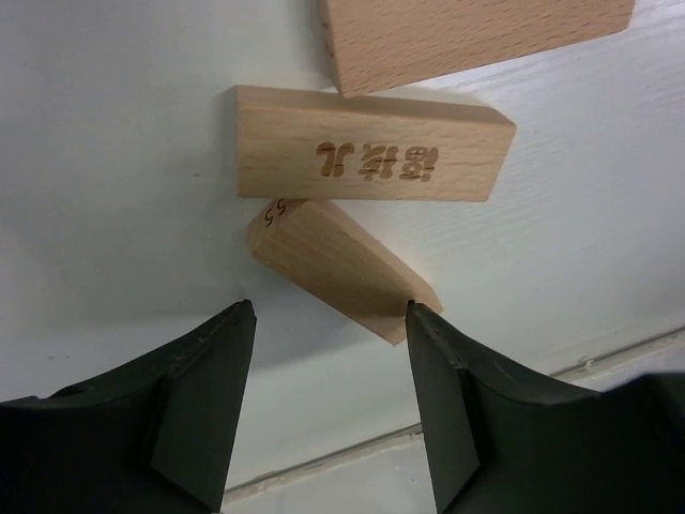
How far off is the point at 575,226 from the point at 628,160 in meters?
0.03

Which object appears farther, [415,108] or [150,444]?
[415,108]

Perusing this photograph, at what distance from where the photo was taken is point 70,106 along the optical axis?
0.10m

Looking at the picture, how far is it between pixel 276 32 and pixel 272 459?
8.24 inches

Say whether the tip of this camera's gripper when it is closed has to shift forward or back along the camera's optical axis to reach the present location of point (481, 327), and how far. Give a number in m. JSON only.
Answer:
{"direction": "forward", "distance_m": 0.044}

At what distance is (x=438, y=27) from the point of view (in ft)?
0.31

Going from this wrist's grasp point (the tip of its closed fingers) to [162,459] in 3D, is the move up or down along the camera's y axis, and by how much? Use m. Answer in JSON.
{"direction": "down", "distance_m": 0.017}

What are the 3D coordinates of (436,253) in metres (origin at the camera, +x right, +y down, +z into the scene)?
(0.033, -0.002, 0.157)

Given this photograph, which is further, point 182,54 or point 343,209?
point 343,209

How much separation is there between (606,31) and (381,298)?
95 millimetres

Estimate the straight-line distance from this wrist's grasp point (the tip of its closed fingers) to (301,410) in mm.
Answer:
79

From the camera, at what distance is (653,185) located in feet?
0.53

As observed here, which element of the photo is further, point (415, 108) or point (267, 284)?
point (267, 284)

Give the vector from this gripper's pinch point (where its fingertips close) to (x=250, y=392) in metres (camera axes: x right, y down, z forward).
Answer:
(-0.035, 0.041, 0.035)

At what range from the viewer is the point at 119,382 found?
0.08 meters

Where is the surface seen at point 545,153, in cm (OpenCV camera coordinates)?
(6.6, -3.5, 13.9)

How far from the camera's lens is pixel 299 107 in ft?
0.33

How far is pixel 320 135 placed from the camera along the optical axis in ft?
0.34

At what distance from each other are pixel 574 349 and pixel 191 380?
212 millimetres

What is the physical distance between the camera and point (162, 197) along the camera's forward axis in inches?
4.64

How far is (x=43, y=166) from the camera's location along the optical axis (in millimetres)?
105

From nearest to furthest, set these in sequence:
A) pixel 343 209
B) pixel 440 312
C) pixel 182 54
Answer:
pixel 182 54 < pixel 343 209 < pixel 440 312

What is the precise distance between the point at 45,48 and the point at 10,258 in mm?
62

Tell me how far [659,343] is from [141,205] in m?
0.27

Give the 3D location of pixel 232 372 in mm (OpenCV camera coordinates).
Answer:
(-32, 33, 119)

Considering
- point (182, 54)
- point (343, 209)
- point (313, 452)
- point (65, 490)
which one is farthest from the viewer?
point (313, 452)

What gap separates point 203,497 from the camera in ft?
0.31
